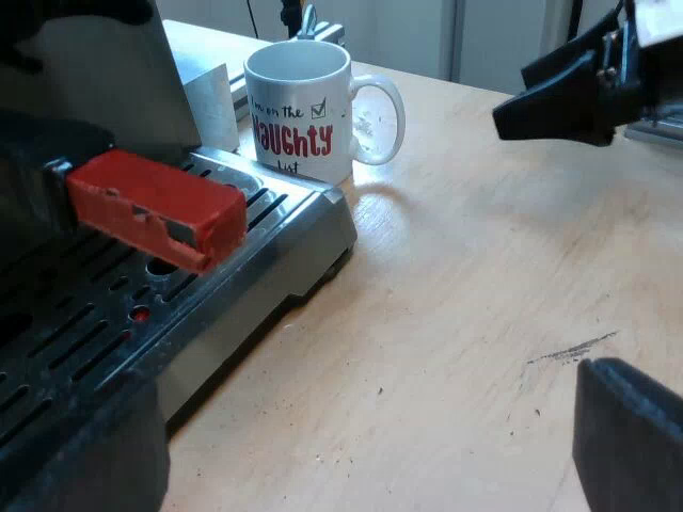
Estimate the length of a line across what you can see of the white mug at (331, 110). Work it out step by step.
Actual size ~ 11.6 cm
Edges: (252, 117), (402, 104)
Size in pixels = sqrt((402 - 252)**2 + (117 - 104)**2) = 151 px
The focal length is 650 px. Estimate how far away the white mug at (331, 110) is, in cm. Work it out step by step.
Distance = focal length * actual size / size in pixels = 650 * 11.6 / 151 = 49.9 cm
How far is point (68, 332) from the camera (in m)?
0.331
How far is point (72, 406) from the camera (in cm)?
29.4
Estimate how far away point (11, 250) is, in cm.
37.4
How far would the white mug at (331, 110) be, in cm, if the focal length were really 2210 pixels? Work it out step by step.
Distance = focal length * actual size / size in pixels = 2210 * 11.6 / 151 = 169.8 cm
